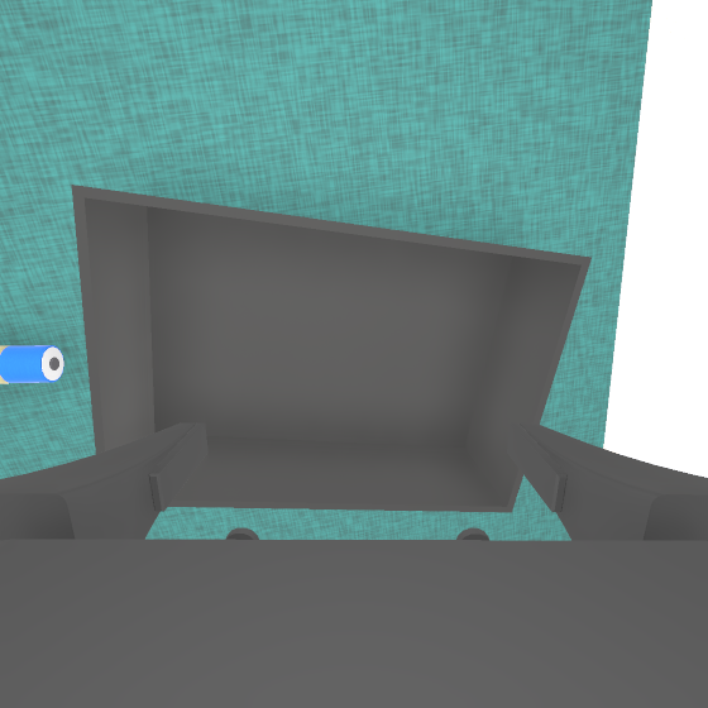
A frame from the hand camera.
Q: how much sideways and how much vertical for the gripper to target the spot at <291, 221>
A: Left: 27 mm / up: 64 mm
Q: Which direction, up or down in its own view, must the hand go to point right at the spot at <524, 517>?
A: Down
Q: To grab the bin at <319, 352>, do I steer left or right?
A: Left
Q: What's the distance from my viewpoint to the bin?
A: Approximately 241 mm
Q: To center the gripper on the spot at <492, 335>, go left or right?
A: Right
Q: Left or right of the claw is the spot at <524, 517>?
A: Right
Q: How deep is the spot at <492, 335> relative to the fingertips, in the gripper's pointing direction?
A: Approximately 147 mm
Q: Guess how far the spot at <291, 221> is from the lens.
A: Approximately 156 mm
